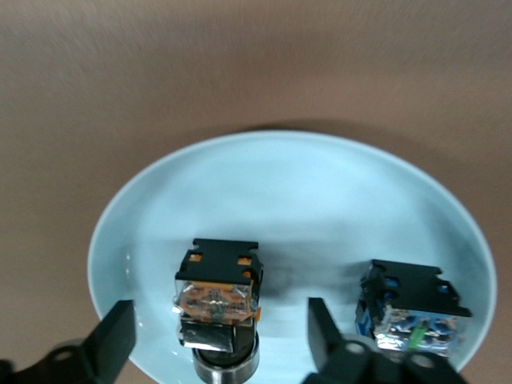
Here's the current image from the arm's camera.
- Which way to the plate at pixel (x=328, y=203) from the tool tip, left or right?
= right
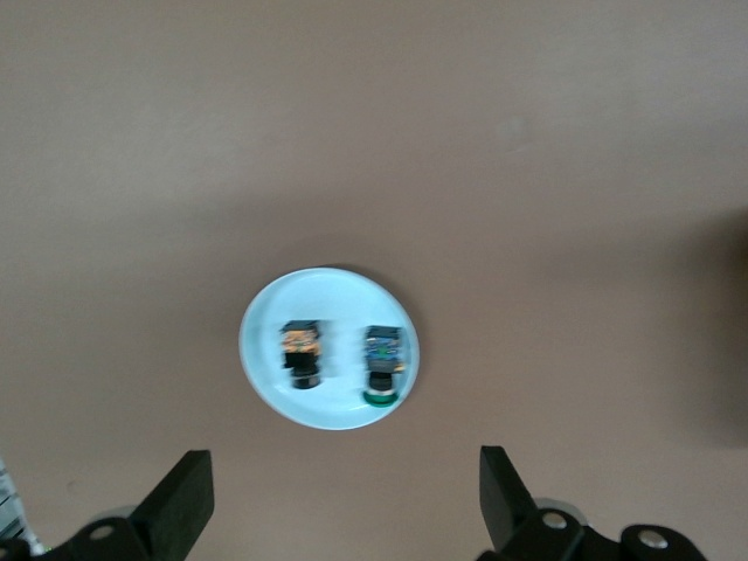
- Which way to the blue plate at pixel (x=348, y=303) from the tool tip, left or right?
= left
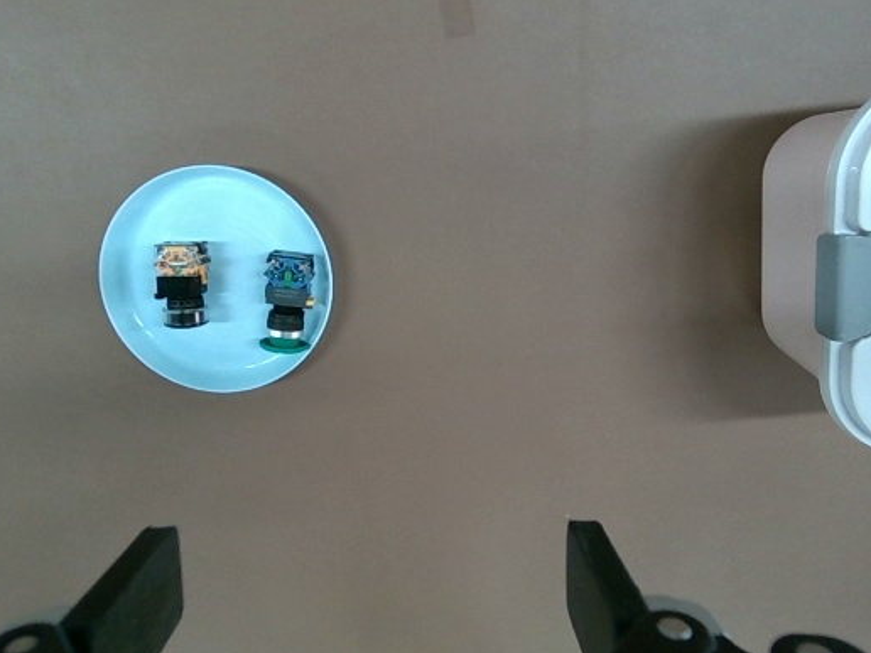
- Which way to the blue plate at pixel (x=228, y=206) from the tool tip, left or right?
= left
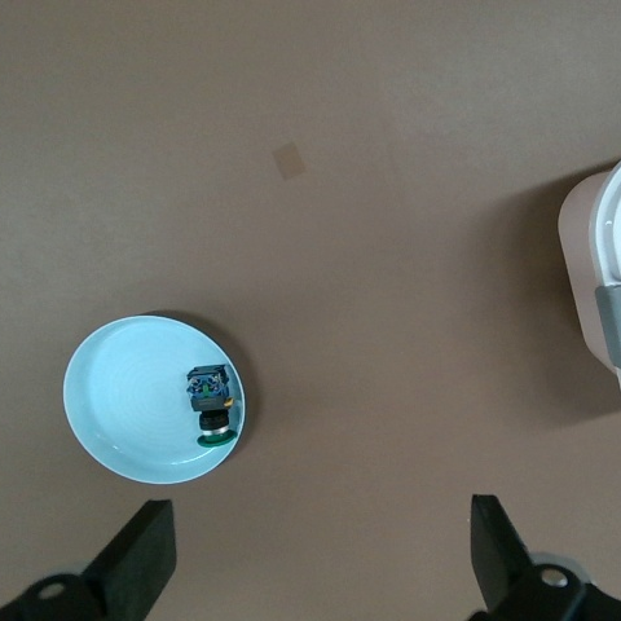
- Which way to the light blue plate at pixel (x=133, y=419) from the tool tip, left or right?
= left
